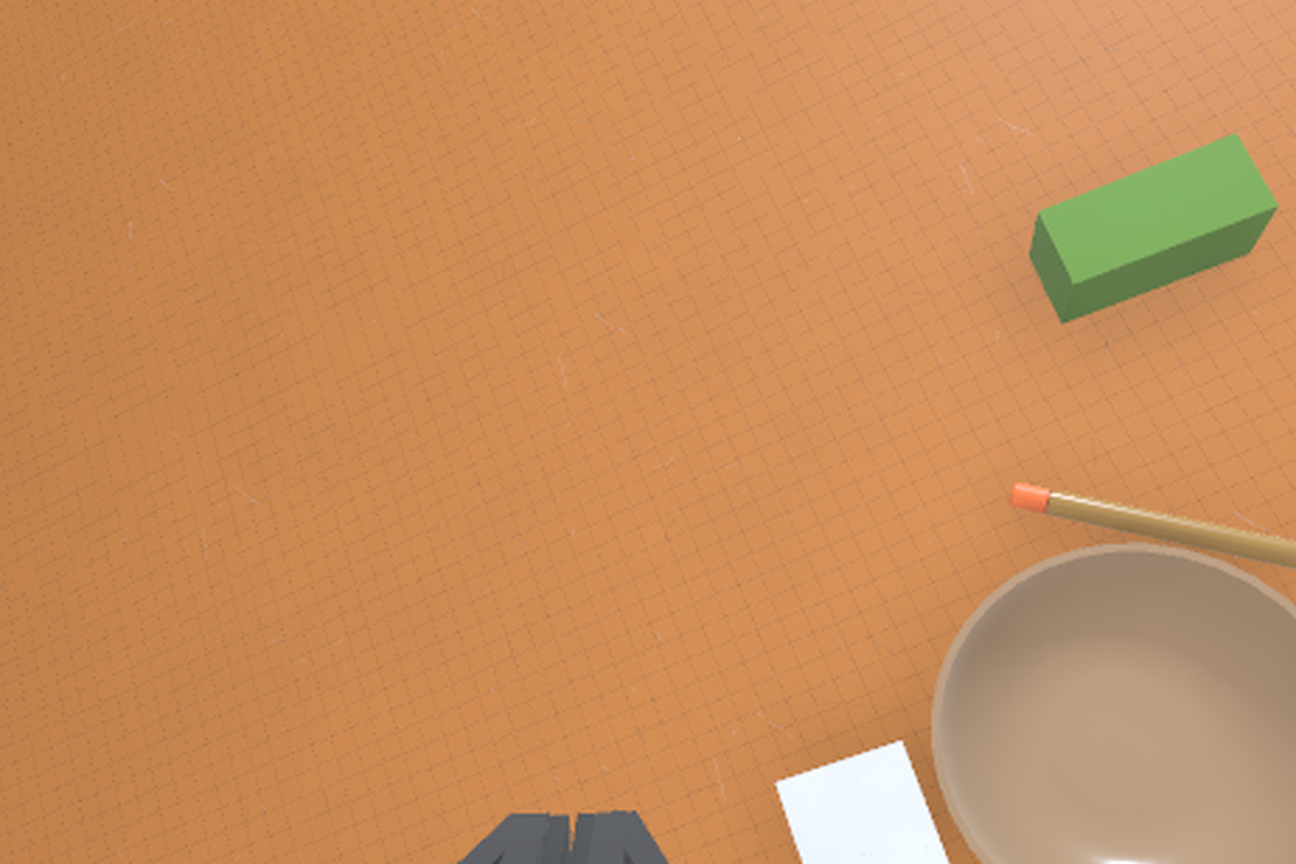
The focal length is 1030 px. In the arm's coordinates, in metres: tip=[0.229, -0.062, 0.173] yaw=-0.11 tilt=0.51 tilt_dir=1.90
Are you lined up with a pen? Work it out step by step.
Pen: at (1207, 537)
Where the gripper would land: (807, 815)
Gap right in the picture: about 0.149 m
Gap up in the picture: about 0.097 m
Picture right, in the arm's axes = (cos(yaw), sin(yaw)) = (cos(-0.11), sin(-0.11)) = (0.994, -0.110)
Picture up, in the arm's axes = (-sin(yaw), cos(yaw)) = (0.110, 0.994)
Move = gap right * picture right + gap up * picture up = 0.149 * (0.994, -0.110) + 0.097 * (0.110, 0.994) = (0.159, 0.080) m
Goal = tip + move = (0.229, -0.062) + (0.159, 0.080) = (0.388, 0.018) m
Distance to move = sqrt(0.159^2 + 0.080^2) = 0.178 m
Lined up (within 0.02 m)? 0.178 >= 0.02, so no
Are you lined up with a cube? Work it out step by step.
Cube: at (862, 828)
Where the gripper would land: (807, 815)
Gap right in the picture: about 0.019 m
Gap up in the picture: about -0.004 m
Picture right, in the arm's axes = (cos(yaw), sin(yaw)) = (cos(-0.11), sin(-0.11)) = (0.994, -0.110)
Picture up, in the arm's axes = (-sin(yaw), cos(yaw)) = (0.110, 0.994)
Move = gap right * picture right + gap up * picture up = 0.019 * (0.994, -0.110) + (-0.004) * (0.110, 0.994) = (0.018, -0.006) m
Goal = tip + move = (0.229, -0.062) + (0.018, -0.006) = (0.247, -0.068) m
Distance to move = sqrt(0.018^2 + (-0.006)^2) = 0.019 m
Lined up (within 0.02 m)? 0.019 < 0.02, so yes
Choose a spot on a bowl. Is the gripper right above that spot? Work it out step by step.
Bowl: at (1151, 747)
Where the gripper would land: (807, 815)
Gap right in the picture: about 0.121 m
Gap up in the picture: about 0.021 m
Picture right, in the arm's axes = (cos(yaw), sin(yaw)) = (cos(-0.11), sin(-0.11)) = (0.994, -0.110)
Picture up, in the arm's axes = (-sin(yaw), cos(yaw)) = (0.110, 0.994)
Move = gap right * picture right + gap up * picture up = 0.121 * (0.994, -0.110) + 0.021 * (0.110, 0.994) = (0.123, 0.008) m
Goal = tip + move = (0.229, -0.062) + (0.123, 0.008) = (0.352, -0.054) m
Distance to move = sqrt(0.123^2 + 0.008^2) = 0.123 m
Lined up (within 0.02 m)? 0.123 >= 0.02, so no
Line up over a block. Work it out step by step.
Block: at (1151, 228)
Where the gripper would land: (807, 815)
Gap right in the picture: about 0.141 m
Gap up in the picture: about 0.211 m
Picture right, in the arm's axes = (cos(yaw), sin(yaw)) = (cos(-0.11), sin(-0.11)) = (0.994, -0.110)
Picture up, in the arm's axes = (-sin(yaw), cos(yaw)) = (0.110, 0.994)
Move = gap right * picture right + gap up * picture up = 0.141 * (0.994, -0.110) + 0.211 * (0.110, 0.994) = (0.163, 0.194) m
Goal = tip + move = (0.229, -0.062) + (0.163, 0.194) = (0.392, 0.132) m
Distance to move = sqrt(0.163^2 + 0.194^2) = 0.253 m
Lined up before the move (within 0.02 m)? 0.253 >= 0.02, so no
